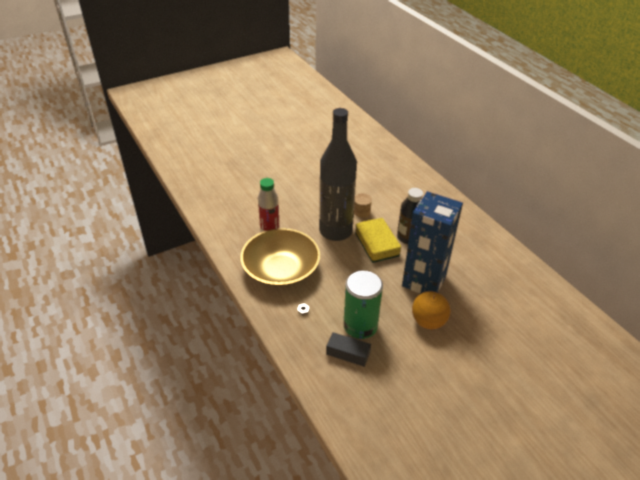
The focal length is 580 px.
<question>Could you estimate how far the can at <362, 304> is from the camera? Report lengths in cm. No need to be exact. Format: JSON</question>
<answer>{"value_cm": 102}</answer>
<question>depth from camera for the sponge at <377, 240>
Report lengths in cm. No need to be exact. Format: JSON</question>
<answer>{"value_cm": 124}</answer>
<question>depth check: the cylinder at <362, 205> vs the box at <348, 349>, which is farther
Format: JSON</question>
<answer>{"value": "cylinder"}</answer>
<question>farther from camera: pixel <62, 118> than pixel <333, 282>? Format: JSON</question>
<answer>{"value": true}</answer>
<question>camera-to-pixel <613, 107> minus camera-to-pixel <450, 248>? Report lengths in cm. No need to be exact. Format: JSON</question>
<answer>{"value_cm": 197}</answer>
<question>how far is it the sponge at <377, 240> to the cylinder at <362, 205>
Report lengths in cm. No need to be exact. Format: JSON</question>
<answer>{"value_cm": 11}</answer>
